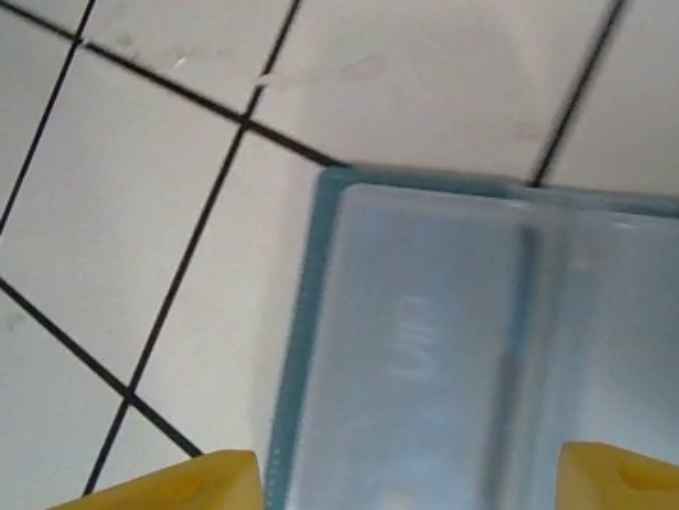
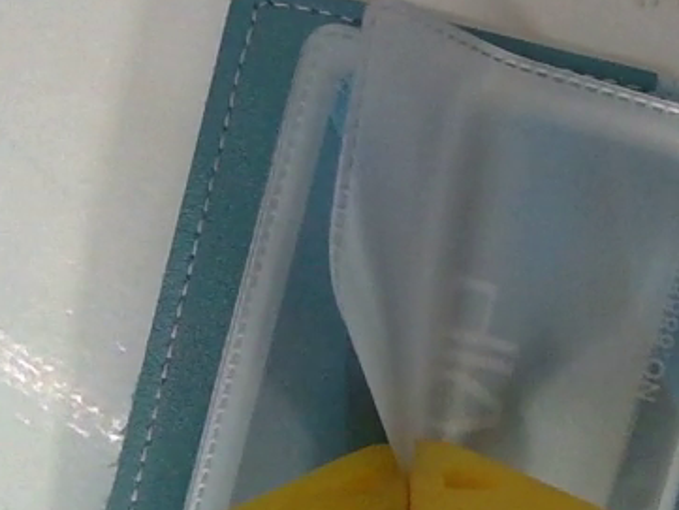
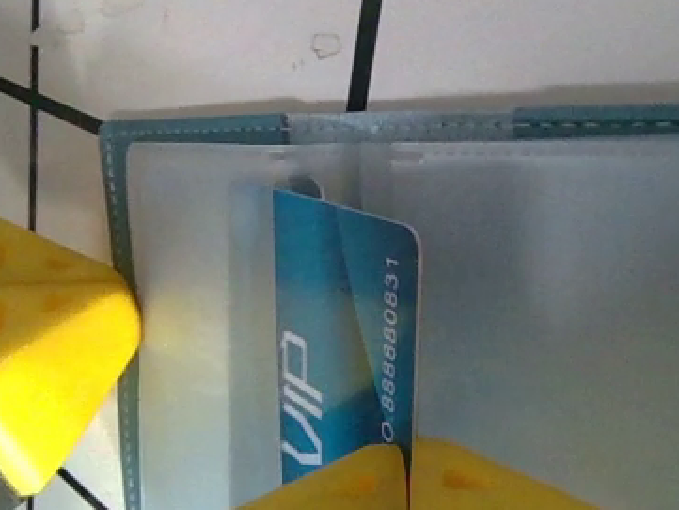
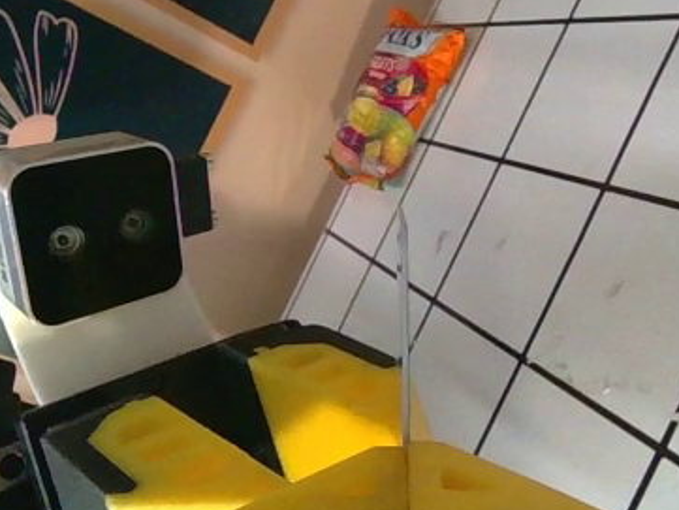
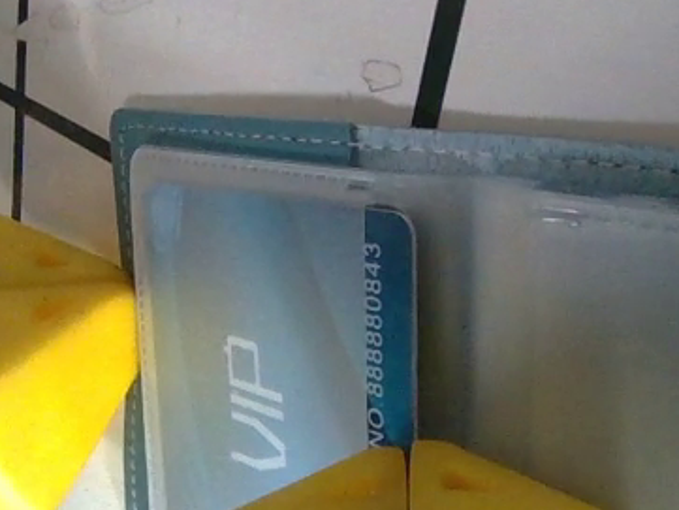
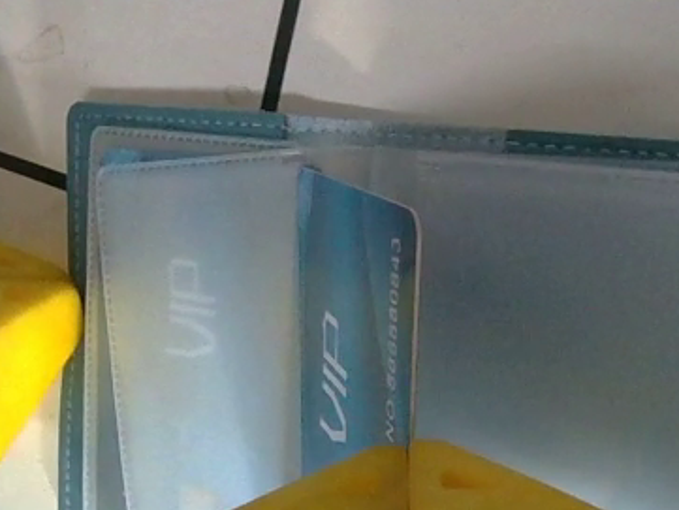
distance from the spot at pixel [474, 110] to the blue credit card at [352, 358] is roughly 50 millimeters
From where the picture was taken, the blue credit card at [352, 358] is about 120 millimeters away.
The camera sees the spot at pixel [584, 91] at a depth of 124 millimeters.
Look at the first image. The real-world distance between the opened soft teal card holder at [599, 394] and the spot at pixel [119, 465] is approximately 164 millimeters.
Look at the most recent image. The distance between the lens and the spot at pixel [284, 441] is 147 millimeters.
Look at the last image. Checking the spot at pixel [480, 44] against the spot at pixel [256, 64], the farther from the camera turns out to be the spot at pixel [256, 64].
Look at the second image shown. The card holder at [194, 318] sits 107 millimeters from the camera.
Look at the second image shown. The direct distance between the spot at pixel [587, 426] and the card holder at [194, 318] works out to 56 millimeters.
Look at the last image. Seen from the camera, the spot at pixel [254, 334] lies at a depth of 148 millimeters.
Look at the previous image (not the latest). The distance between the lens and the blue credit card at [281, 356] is 107 millimeters.
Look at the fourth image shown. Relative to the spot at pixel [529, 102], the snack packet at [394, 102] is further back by 100 millimeters.
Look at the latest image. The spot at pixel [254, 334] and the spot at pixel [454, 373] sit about 40 millimeters from each other.
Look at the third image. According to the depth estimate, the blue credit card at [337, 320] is 105 millimeters from the camera.
